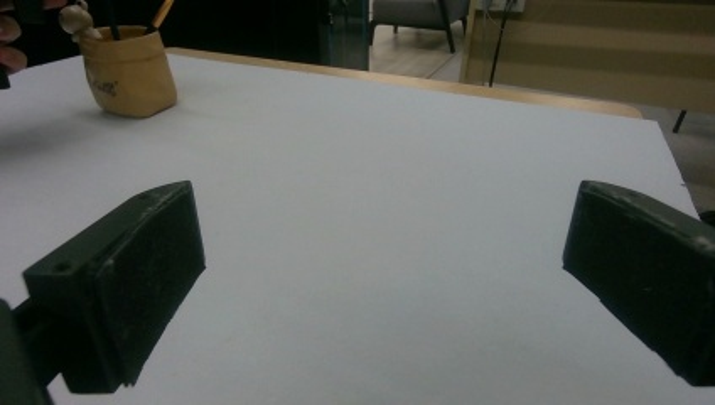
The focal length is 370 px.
width (the cup at pixel (127, 75))	3 inches.
the cup at pixel (127, 75) observed depth	14 inches.
